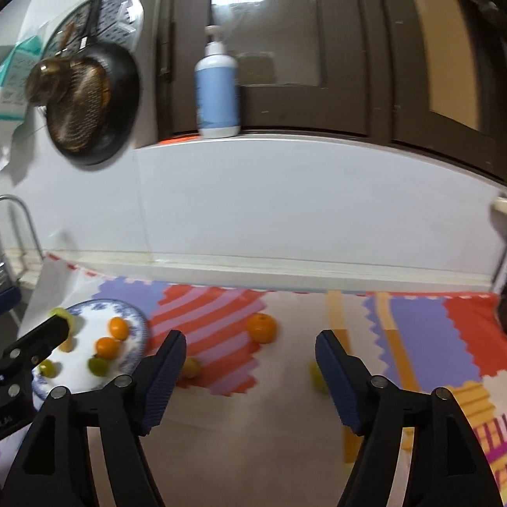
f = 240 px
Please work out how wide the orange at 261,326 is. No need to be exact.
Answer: 4 centimetres
